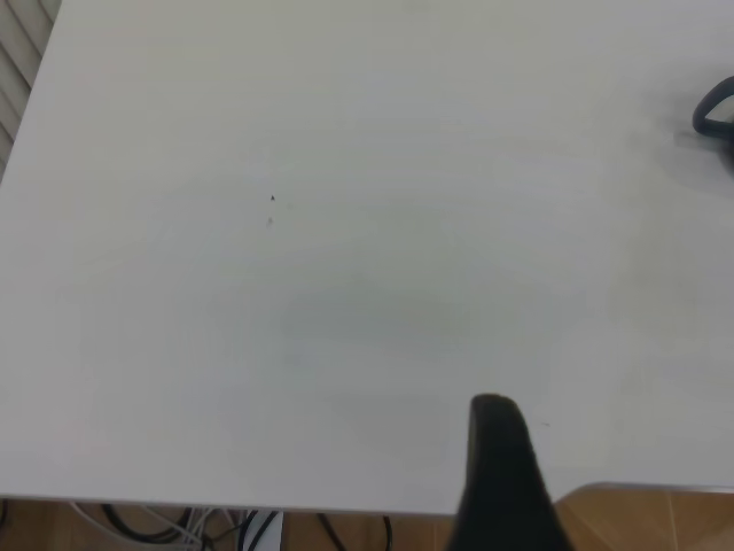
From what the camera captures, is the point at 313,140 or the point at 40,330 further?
the point at 313,140

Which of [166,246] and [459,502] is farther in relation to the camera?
[166,246]

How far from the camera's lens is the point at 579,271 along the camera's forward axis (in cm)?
53.2

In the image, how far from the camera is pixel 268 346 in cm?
51.3

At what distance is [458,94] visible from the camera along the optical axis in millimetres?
609

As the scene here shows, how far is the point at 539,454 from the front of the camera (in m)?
0.472

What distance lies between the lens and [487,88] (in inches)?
24.04

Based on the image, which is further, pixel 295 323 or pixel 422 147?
pixel 422 147

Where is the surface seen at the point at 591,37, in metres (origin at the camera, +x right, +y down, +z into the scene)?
(0.193, -0.220, 0.632)

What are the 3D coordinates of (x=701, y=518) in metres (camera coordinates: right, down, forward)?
(0.473, 0.340, 1.028)

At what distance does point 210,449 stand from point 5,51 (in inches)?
15.94

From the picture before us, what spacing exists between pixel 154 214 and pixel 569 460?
0.365m

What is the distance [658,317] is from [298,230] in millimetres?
278

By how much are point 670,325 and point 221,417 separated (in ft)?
1.070

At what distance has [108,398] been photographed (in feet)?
1.641

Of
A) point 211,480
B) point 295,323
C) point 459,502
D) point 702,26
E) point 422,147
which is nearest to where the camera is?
point 459,502

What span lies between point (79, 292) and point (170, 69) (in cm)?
22.3

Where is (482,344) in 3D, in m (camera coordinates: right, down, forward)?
(0.078, 0.044, 0.508)

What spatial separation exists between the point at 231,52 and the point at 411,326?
0.312 m

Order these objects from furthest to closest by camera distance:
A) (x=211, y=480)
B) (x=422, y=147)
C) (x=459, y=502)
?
(x=422, y=147)
(x=211, y=480)
(x=459, y=502)

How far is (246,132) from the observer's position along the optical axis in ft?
1.966

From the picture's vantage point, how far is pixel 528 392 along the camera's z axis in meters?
0.492

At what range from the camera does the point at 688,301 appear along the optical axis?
1.699 feet
